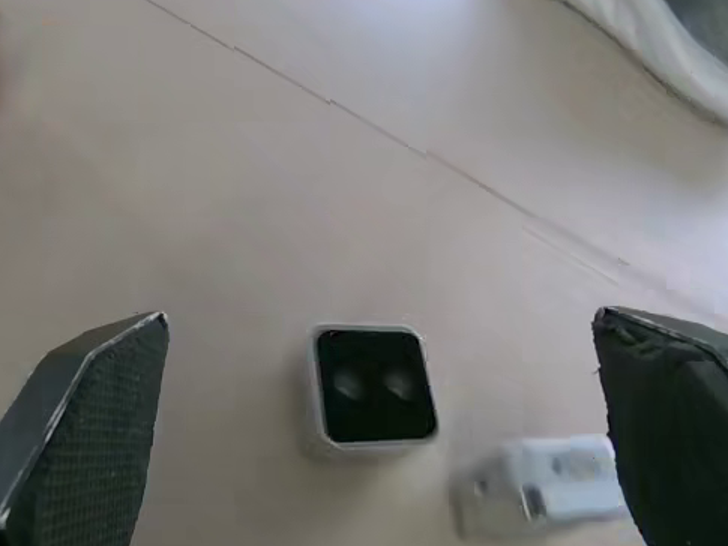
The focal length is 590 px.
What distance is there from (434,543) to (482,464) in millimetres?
30

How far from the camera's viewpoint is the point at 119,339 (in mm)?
80

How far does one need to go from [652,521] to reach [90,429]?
7.4 centimetres

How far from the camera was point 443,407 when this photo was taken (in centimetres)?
21.7

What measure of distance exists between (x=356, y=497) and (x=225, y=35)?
22.6 cm

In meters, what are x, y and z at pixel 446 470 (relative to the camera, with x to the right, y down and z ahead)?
(0.028, 0.068, 0.205)

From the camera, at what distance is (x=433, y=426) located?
197 mm

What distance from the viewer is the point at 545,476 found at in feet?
0.603

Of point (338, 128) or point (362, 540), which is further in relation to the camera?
point (338, 128)

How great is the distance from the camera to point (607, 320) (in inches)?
3.94

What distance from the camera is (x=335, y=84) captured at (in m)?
0.305

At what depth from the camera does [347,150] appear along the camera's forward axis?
0.282 meters

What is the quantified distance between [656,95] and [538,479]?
1.126ft

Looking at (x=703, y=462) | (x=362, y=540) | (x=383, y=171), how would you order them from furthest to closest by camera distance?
(x=383, y=171) → (x=362, y=540) → (x=703, y=462)

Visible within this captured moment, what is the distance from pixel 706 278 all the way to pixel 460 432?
201 mm

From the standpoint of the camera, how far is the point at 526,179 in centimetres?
32.3

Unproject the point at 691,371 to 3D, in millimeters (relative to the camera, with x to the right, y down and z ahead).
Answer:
(40, 12, 75)

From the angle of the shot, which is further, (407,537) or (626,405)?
(407,537)

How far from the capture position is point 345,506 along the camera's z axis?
18.6cm

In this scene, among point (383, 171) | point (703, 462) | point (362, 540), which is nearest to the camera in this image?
point (703, 462)

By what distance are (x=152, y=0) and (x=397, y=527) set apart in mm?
260

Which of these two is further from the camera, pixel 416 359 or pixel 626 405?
pixel 416 359

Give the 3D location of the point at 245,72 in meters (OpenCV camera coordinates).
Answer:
(-0.057, -0.096, 0.284)
